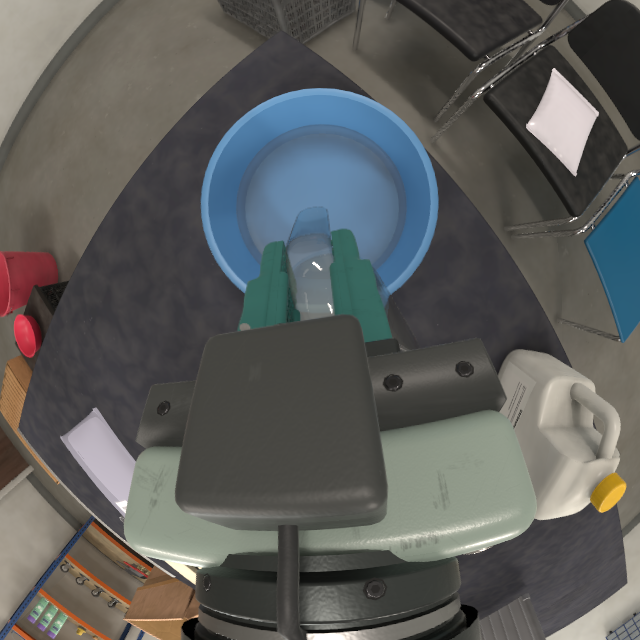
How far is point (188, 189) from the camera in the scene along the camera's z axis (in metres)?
0.429

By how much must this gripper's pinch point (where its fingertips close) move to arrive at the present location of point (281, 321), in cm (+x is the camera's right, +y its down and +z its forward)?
(-1.0, 3.2, -4.8)

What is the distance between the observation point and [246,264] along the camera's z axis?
15.40 inches

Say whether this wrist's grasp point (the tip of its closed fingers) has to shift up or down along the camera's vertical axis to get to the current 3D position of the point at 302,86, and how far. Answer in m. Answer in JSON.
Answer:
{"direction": "up", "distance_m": 0.329}

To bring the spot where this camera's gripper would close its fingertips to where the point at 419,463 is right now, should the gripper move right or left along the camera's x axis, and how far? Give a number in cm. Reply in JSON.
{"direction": "right", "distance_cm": 2.3}

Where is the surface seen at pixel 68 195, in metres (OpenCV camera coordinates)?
(-1.348, -0.667, 1.168)

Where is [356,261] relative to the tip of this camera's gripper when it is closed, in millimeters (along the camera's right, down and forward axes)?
(18, 8, -34)

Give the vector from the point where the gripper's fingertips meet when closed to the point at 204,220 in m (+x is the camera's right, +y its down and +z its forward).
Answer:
(-0.137, -0.090, 0.190)

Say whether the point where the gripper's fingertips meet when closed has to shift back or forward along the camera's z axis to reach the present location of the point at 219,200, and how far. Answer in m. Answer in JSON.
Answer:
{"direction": "forward", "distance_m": 0.207}

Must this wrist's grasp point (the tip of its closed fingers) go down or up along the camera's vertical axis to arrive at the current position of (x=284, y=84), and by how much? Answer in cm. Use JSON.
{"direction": "up", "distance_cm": 33.5}

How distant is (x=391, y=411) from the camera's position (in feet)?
0.209

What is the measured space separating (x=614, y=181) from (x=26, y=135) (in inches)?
137.02

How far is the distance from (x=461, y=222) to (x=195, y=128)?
1.463ft

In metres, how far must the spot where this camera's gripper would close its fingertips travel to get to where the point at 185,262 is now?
0.374

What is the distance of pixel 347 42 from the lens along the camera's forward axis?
0.942 metres

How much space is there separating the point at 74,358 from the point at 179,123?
20.66 inches

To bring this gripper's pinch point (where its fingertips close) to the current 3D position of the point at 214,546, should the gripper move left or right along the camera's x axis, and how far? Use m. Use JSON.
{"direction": "left", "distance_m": 0.017}

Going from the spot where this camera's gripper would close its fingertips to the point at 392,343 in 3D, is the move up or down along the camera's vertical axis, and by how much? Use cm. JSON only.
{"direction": "down", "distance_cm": 3.8}

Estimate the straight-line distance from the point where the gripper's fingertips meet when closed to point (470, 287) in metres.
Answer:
0.369

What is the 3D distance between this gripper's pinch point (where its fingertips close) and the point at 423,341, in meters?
0.355
